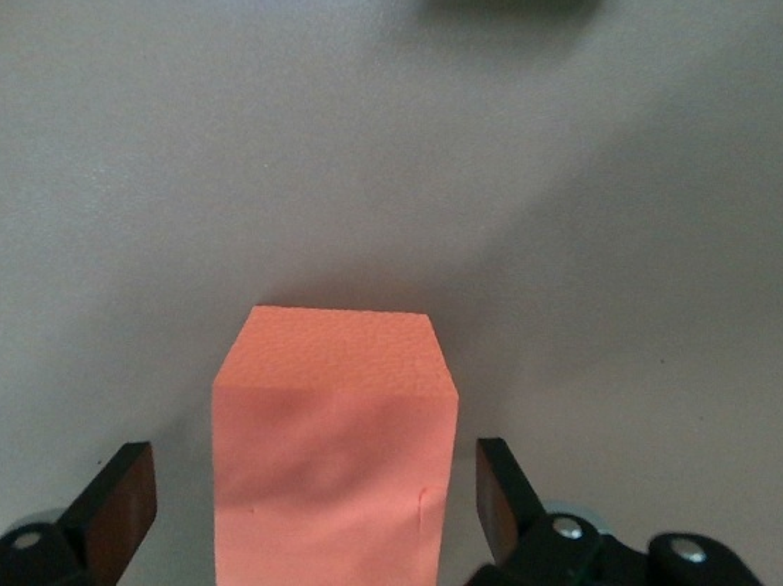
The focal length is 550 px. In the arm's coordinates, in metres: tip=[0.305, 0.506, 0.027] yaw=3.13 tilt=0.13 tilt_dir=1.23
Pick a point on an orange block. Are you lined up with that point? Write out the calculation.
Orange block: at (329, 450)
Spot straight below the gripper: (317, 447)
Gap right in the picture ≈ 0.007 m
Gap up in the picture ≈ 0.024 m
Picture right, in the arm's axes = (cos(yaw), sin(yaw)) = (cos(3.13), sin(3.13)) = (-1.000, 0.012)
Picture up, in the arm's axes = (-sin(yaw), cos(yaw)) = (-0.012, -1.000)
Move = gap right × picture right + gap up × picture up = 0.007 × (-1.000, 0.012) + 0.024 × (-0.012, -1.000) = (-0.007, -0.024) m
Target = tip + move = (0.305, 0.506) + (-0.007, -0.024) = (0.298, 0.482) m
Length of the move = √((-0.007)² + (-0.024)²) = 0.025 m
Lined up (within 0.02 m)? 0.025 ≥ 0.02, so no
